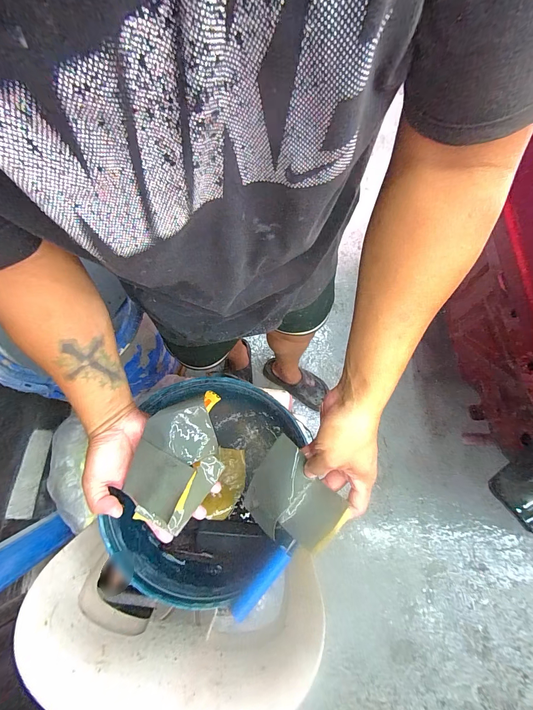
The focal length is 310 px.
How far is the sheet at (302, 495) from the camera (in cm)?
38.6
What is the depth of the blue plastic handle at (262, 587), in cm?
38.0
